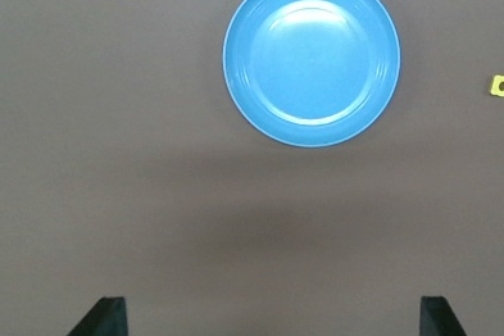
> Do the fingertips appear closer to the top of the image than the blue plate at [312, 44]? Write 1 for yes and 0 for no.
0
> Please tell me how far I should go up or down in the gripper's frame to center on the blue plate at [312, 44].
4.4 inches up
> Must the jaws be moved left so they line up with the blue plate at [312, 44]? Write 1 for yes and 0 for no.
0
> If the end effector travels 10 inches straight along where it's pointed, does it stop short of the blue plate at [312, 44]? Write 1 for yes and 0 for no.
1
